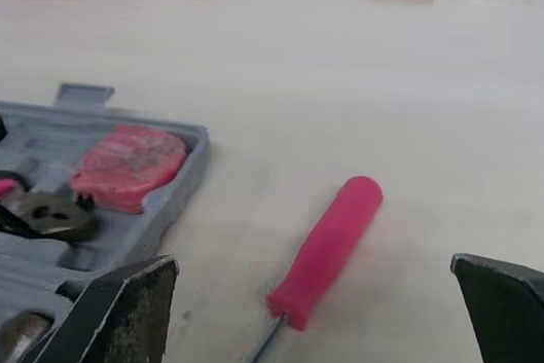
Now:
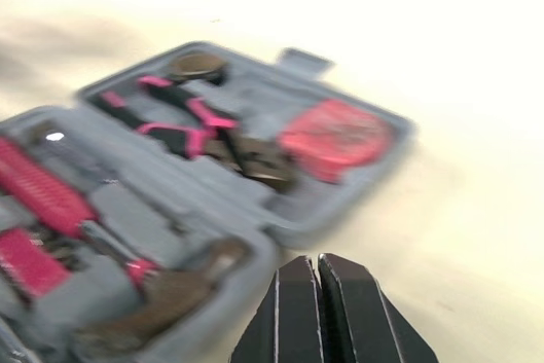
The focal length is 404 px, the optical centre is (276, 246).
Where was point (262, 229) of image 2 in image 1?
[59, 290]
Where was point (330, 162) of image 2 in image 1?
[127, 193]
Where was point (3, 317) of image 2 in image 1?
out of view
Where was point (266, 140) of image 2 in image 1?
[54, 190]
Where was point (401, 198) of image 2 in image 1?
[215, 205]
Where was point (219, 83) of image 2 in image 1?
out of view
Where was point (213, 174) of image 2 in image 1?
out of view
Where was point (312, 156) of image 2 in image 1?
[106, 193]
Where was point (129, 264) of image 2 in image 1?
out of view
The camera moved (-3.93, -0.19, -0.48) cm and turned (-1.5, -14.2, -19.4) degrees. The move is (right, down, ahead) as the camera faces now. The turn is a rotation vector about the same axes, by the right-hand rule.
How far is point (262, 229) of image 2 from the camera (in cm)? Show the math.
Same point in image 1: (59, 290)
Lens distortion: small
With the camera's turn undone = (59, 290) rotated by (1.5, 14.2, 19.4) degrees = (173, 224)
Parallax in x = 173 − 262 = -89 px
Pixels from centre = 173 − 276 = -103 px
Depth = (focal length × move right − pixels from centre × move ahead) ÷ parallax = (404 × (-3.93) − (-103) × (-0.48)) ÷ (-89) = (-1587.72 − 49.44) ÷ (-89) = -1637.16 ÷ (-89) = 18.4 cm
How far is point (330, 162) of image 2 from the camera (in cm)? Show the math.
Same point in image 1: (127, 193)
Lens distortion: small
With the camera's turn undone = (127, 193) rotated by (1.5, 14.2, 19.4) degrees = (257, 157)
Parallax in x = 257 − 330 = -73 px
Pixels from centre = 257 − 276 = -19 px
Depth = (focal length × move right − pixels from centre × move ahead) ÷ parallax = (404 × (-3.93) − (-19) × (-0.48)) ÷ (-73) = (-1587.72 − 9.12) ÷ (-73) = -1596.84 ÷ (-73) = 21.9 cm
